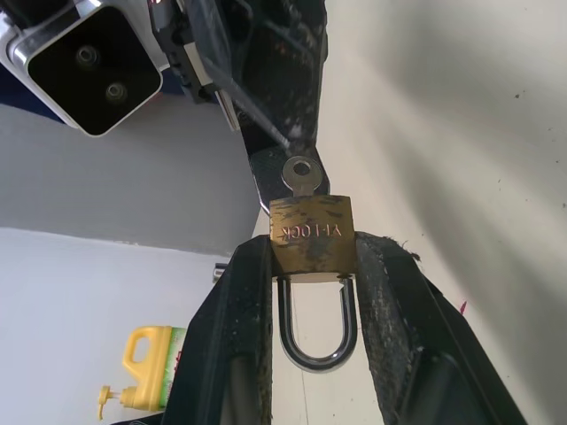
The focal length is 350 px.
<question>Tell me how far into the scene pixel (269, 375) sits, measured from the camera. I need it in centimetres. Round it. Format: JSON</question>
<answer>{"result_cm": 7}</answer>
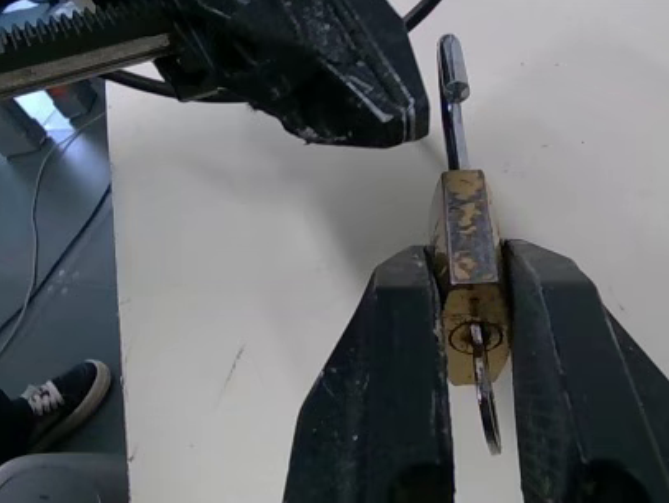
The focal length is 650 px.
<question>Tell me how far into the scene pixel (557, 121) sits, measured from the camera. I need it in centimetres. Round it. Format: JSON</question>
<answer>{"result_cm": 25}</answer>
